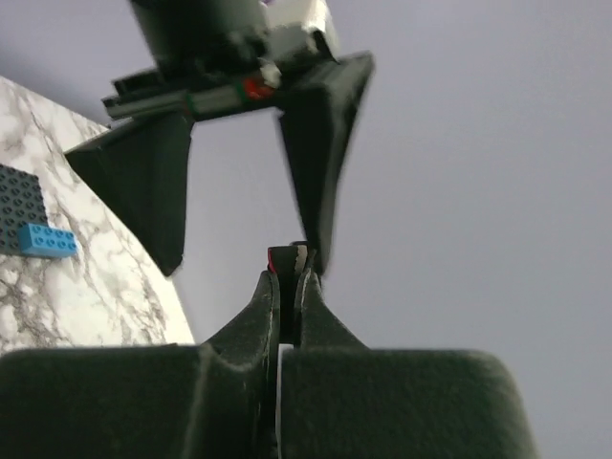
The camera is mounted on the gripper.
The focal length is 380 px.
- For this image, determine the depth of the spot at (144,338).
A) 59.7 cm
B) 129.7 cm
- A
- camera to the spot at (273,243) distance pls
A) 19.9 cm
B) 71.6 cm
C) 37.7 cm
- B
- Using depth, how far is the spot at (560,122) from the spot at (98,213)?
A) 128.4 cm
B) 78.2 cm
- B
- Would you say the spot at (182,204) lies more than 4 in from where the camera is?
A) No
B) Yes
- B
